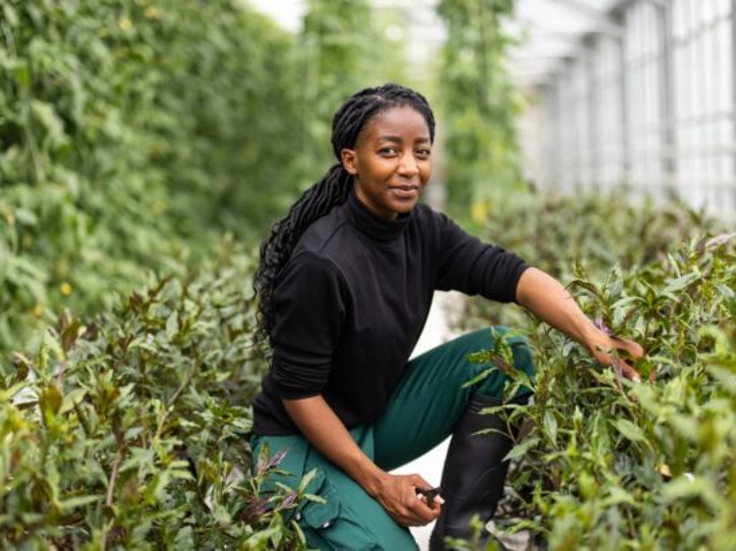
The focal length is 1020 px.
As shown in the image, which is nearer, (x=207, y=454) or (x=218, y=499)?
(x=218, y=499)

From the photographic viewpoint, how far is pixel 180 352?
250cm

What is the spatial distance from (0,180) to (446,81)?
5.64 metres

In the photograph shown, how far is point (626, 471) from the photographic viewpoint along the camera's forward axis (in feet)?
5.35

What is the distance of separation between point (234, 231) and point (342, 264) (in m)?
5.36

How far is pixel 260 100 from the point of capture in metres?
7.98

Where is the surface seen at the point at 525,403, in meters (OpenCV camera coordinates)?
(0.34, 0.27, 2.17)

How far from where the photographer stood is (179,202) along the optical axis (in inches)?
263

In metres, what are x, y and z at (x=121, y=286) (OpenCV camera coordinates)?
(-1.09, 0.05, 4.50)

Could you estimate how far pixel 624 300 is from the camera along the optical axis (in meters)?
1.90

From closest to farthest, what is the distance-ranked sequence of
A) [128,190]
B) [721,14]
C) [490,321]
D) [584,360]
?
[584,360] → [490,321] → [128,190] → [721,14]

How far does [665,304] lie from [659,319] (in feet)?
0.90

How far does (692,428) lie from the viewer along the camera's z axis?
1.23 m

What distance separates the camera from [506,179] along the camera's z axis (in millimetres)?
8462

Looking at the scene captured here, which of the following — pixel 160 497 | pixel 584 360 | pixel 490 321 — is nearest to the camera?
pixel 160 497

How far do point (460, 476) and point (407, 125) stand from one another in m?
0.75

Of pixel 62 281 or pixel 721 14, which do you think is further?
pixel 721 14

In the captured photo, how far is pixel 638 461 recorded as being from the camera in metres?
1.75

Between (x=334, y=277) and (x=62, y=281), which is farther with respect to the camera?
(x=62, y=281)

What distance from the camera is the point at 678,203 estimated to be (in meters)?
4.03

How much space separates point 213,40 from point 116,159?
2.02 m

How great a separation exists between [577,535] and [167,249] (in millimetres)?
4400

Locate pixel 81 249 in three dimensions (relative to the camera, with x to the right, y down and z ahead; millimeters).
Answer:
(-1132, -104, 4030)
